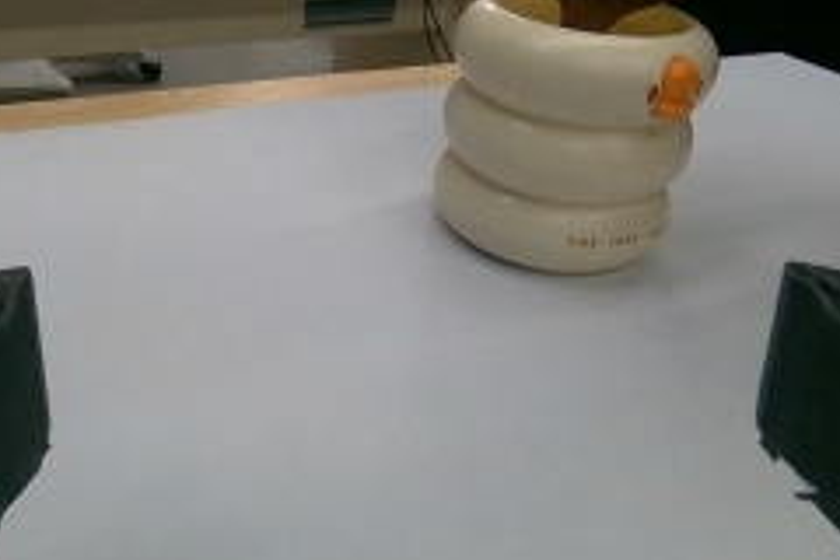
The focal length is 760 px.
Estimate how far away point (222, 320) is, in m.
0.279
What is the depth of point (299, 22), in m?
1.572
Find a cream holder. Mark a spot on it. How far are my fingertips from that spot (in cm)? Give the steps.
Where the fingertips would meet: at (387, 299), depth ≈ 11.4 cm
Cream holder: at (572, 99), depth ≈ 27.5 cm
Ahead = object depth − fingertip depth = 27.5 − 11.4 = 16.1 cm
Right of the fingertips ≈ 8.1 cm
Down from the fingertips ≈ -6.2 cm
Straight-line distance = √(ahead² + right² + down²) = √(16.1² + 8.1² + (-6.2)²) = 19.1 cm
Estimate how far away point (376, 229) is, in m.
0.343
